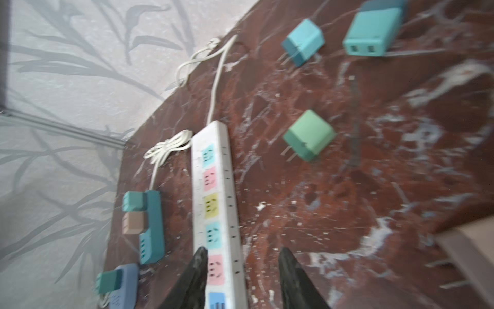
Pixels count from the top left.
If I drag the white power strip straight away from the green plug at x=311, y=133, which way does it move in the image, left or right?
Left
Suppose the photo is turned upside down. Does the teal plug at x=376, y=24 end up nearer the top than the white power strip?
No
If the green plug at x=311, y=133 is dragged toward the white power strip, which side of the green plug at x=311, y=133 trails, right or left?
Right
